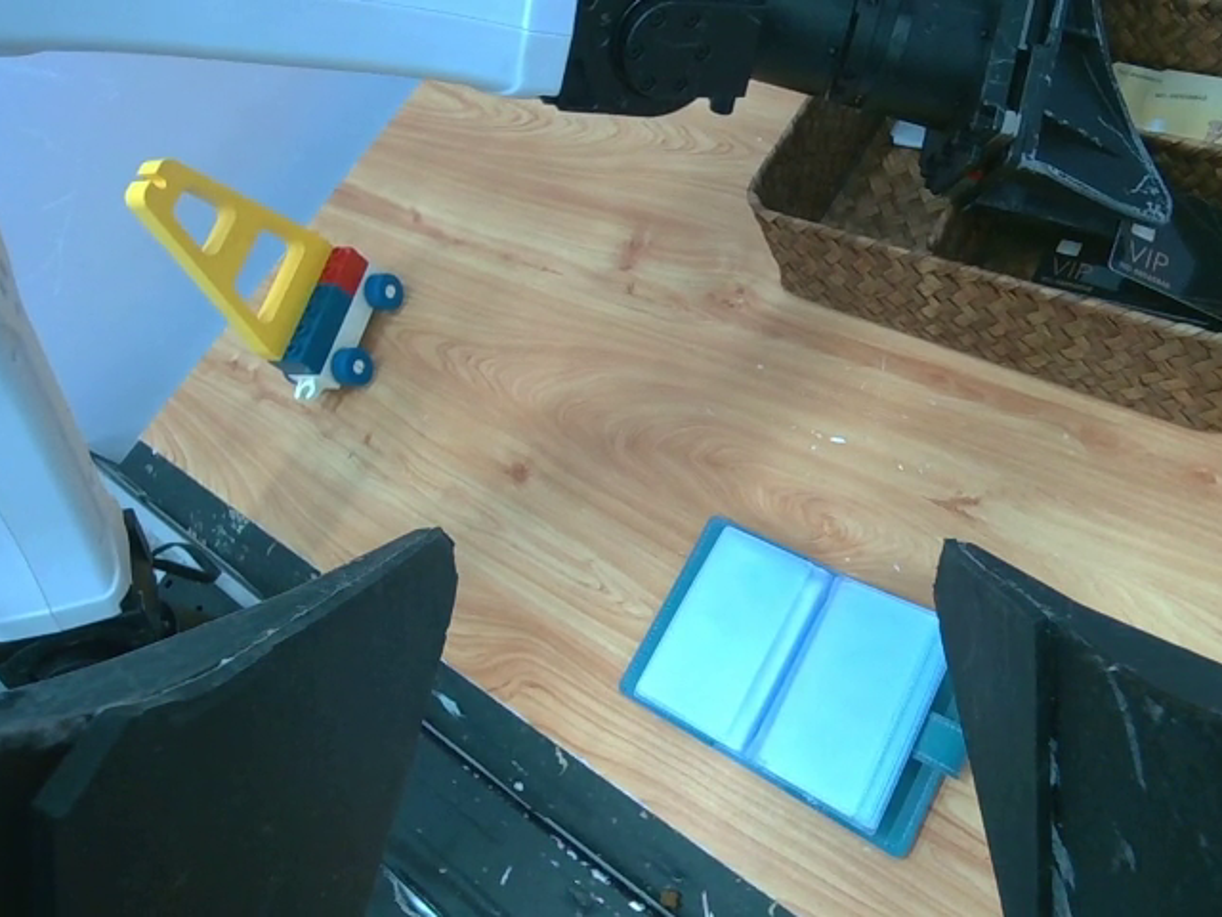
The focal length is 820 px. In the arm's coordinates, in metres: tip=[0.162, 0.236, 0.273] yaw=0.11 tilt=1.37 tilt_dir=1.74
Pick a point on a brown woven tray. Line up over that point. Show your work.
Brown woven tray: pixel (913, 266)
Going straight down, the gripper lands at: (888, 740)
Error right in the image ≈ 0.039 m
Error up in the image ≈ 0.211 m
Image right, in the arm's axes = (cos(yaw), sin(yaw)) = (cos(0.11), sin(0.11)) = (0.994, 0.110)
Image up, in the arm's axes = (-sin(yaw), cos(yaw)) = (-0.110, 0.994)
Move = error right × image right + error up × image up = 0.039 × (0.994, 0.110) + 0.211 × (-0.110, 0.994) = (0.016, 0.214) m
Goal = tip + move = (0.162, 0.236) + (0.016, 0.214) = (0.178, 0.450) m
Length of the move = √(0.016² + 0.214²) = 0.215 m
Lined up before moving (within 0.02 m)? 0.215 ≥ 0.02, so no
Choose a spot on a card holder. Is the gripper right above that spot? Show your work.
Card holder: pixel (789, 660)
Going straight down, the gripper lands at: (888, 740)
Error right in the image ≈ -0.045 m
Error up in the image ≈ 0.040 m
Image right, in the arm's axes = (cos(yaw), sin(yaw)) = (cos(0.11), sin(0.11)) = (0.994, 0.110)
Image up, in the arm's axes = (-sin(yaw), cos(yaw)) = (-0.110, 0.994)
Move = error right × image right + error up × image up = -0.045 × (0.994, 0.110) + 0.040 × (-0.110, 0.994) = (-0.049, 0.035) m
Goal = tip + move = (0.162, 0.236) + (-0.049, 0.035) = (0.113, 0.271) m
Length of the move = √((-0.049)² + 0.035²) = 0.060 m
Lined up (within 0.02 m)? 0.060 ≥ 0.02, so no
